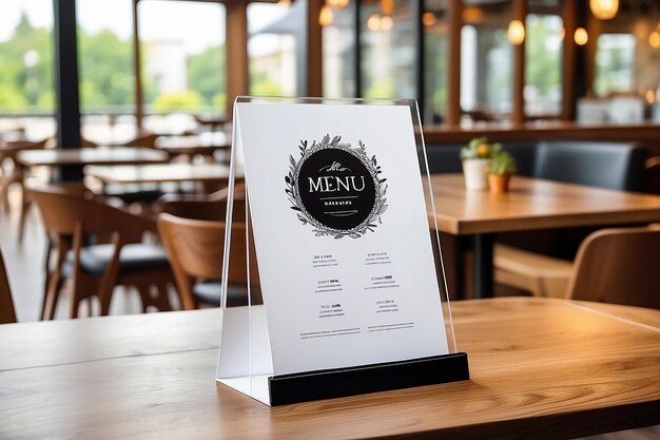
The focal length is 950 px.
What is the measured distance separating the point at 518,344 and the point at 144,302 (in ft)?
10.2

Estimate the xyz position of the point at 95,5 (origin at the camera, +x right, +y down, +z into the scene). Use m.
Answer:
(-2.78, -2.53, 11.20)

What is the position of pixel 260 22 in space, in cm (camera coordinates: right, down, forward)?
(-92, -264, 1268)

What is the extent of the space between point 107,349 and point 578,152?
4489 millimetres

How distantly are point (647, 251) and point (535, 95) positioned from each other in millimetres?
11498

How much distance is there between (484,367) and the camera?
110 cm

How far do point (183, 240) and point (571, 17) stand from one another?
10.7 meters

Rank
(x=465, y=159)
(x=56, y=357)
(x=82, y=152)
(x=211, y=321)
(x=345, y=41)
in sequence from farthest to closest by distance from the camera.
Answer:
(x=345, y=41), (x=82, y=152), (x=465, y=159), (x=211, y=321), (x=56, y=357)

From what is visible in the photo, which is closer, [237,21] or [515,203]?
[515,203]

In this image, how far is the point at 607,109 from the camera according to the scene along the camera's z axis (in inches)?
455

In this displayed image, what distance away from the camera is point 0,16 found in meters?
9.99

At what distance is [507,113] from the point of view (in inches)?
529

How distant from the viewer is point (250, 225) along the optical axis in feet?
3.34

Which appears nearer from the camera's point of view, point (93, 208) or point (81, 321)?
point (81, 321)

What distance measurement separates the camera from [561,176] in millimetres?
5449

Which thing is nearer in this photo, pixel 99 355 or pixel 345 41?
pixel 99 355

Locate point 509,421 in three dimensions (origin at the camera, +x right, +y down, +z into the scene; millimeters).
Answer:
(173, 194, 914)

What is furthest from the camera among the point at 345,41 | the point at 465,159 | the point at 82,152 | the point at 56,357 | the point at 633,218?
the point at 345,41

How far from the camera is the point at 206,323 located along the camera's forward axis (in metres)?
1.36

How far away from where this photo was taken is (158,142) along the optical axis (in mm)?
9531

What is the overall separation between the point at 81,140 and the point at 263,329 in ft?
19.7

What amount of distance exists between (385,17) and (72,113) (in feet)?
26.3

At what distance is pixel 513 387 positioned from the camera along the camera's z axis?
3.35 feet
